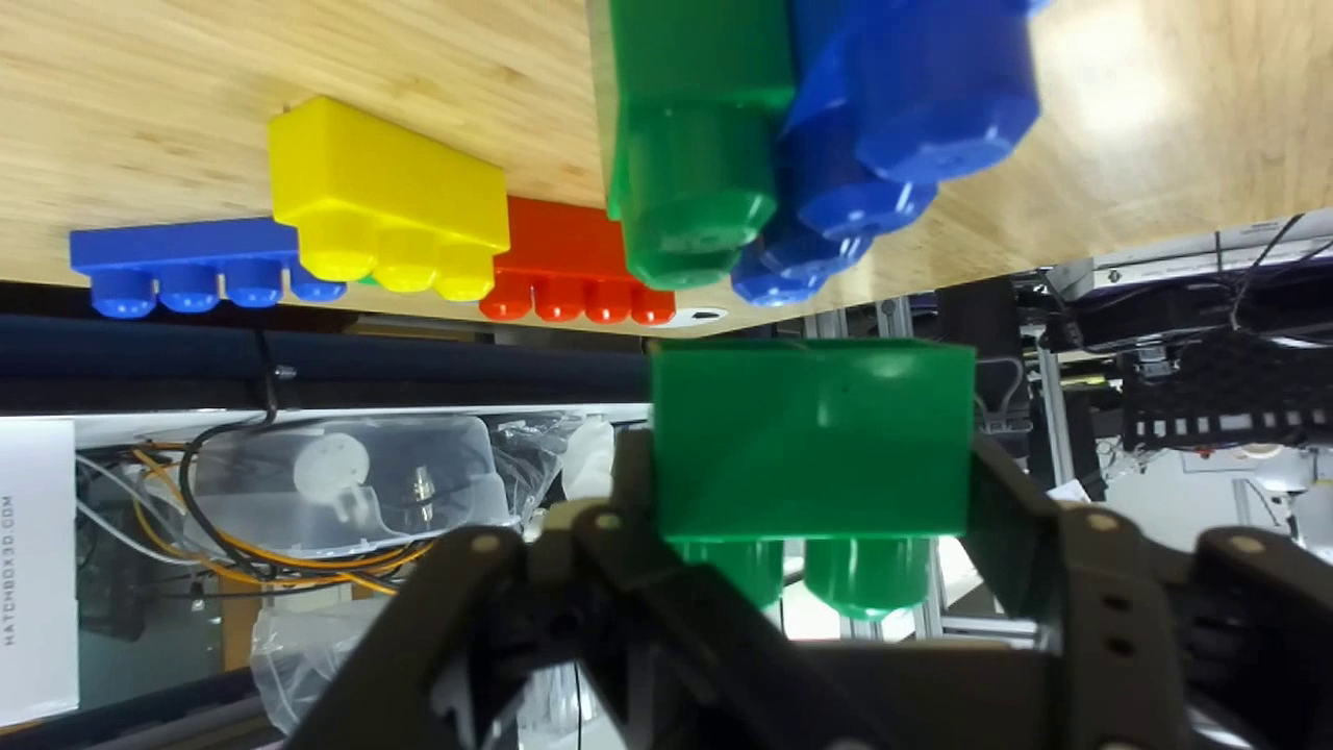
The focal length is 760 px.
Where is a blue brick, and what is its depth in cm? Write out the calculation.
Position in the image: (159, 261)
Endpoints: (204, 222), (210, 308)
Span in the image = sqrt((210 - 204)**2 + (308 - 222)**2) = 86 px
Real span ~ 4.3 cm
Distance from the camera = focal length * real span / span in the image = 760 * 4.3 / 86 = 38.0 cm
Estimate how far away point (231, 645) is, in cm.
134.7
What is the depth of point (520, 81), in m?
0.272
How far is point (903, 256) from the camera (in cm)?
61.4
